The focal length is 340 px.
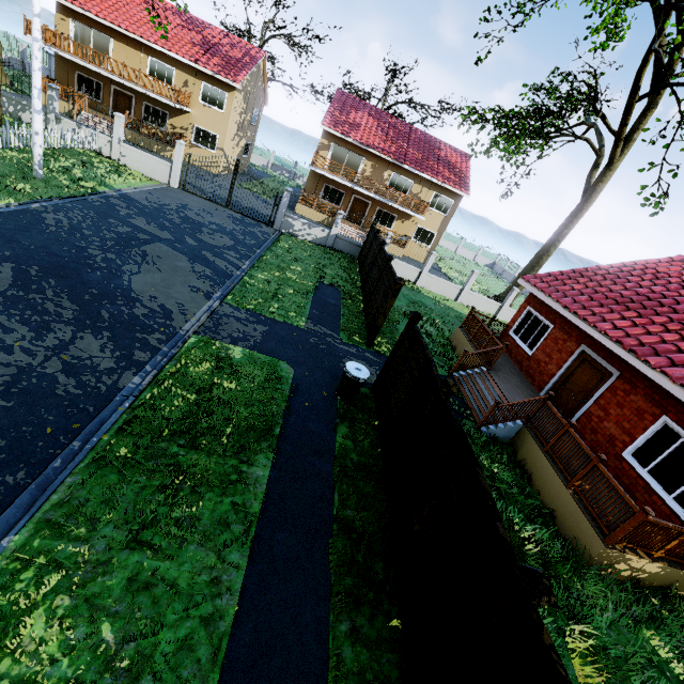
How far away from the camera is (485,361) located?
1215 cm

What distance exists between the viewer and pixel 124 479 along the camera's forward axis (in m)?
5.14

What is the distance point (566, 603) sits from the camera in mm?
5910

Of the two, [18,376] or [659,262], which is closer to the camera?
[18,376]

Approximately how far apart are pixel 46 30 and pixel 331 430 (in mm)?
35353

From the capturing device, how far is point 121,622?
149 inches

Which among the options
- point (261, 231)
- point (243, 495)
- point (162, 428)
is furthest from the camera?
point (261, 231)

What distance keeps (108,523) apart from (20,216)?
35.7ft

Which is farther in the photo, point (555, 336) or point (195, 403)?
point (555, 336)

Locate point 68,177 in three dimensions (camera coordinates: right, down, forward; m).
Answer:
(-11.32, -6.80, 14.17)

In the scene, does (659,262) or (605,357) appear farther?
(659,262)

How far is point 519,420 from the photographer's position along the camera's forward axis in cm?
990

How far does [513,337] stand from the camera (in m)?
14.6

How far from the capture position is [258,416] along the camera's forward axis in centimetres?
717

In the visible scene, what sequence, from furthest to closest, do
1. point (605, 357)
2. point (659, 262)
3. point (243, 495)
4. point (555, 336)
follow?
point (659, 262), point (555, 336), point (605, 357), point (243, 495)

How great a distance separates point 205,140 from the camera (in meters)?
27.9

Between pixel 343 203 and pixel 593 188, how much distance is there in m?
18.8

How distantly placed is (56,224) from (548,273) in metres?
18.0

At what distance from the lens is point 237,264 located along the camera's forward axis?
14070 millimetres

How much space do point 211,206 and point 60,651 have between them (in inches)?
792

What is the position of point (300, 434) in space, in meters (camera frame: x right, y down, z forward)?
(-0.87, 1.95, 7.21)

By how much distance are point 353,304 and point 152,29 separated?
2763 cm

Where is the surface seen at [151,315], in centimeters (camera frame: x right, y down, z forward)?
(-493, -68, 884)
